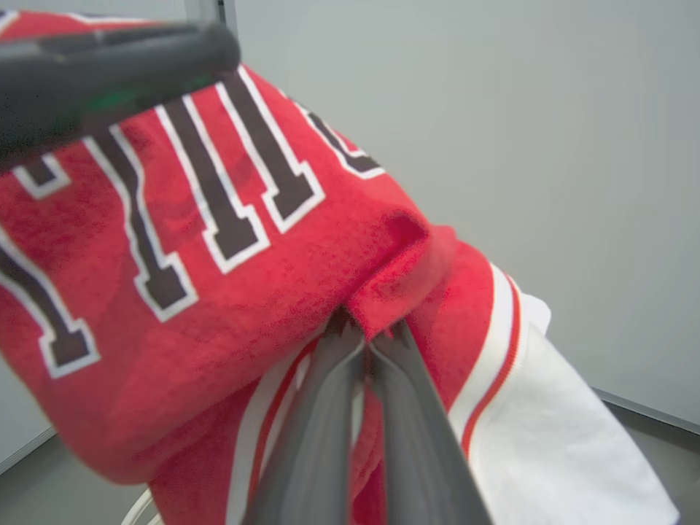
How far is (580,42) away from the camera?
1.345ft

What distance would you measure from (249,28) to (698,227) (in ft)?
2.423

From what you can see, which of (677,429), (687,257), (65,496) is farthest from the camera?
(677,429)

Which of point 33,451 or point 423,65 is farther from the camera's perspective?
point 33,451

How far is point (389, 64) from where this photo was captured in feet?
1.736

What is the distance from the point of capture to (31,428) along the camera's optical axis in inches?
19.77

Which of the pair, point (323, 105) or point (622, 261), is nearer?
point (622, 261)

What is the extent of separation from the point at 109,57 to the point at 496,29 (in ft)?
1.690

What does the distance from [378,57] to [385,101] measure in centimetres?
6.3

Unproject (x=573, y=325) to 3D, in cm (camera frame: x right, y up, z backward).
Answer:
(36.2, -10.2, -57.0)

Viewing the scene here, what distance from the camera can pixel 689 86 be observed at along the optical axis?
14.94 inches

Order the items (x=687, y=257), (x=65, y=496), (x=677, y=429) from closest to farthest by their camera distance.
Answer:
(x=687, y=257), (x=65, y=496), (x=677, y=429)

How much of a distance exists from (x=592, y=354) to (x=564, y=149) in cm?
34.1

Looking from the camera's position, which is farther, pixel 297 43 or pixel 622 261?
pixel 297 43

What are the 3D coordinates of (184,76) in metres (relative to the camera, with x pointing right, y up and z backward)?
(-0.034, 0.038, -0.073)

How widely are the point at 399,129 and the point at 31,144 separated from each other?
55.9 cm

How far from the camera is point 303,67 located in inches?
23.59

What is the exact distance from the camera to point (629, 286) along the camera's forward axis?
504 mm

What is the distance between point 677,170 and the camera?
1.375 feet

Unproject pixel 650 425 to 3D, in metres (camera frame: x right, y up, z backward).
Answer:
(0.548, -0.298, -0.627)

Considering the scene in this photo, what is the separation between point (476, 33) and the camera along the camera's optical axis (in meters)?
0.456

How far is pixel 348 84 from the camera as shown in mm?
574

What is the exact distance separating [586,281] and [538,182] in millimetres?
170
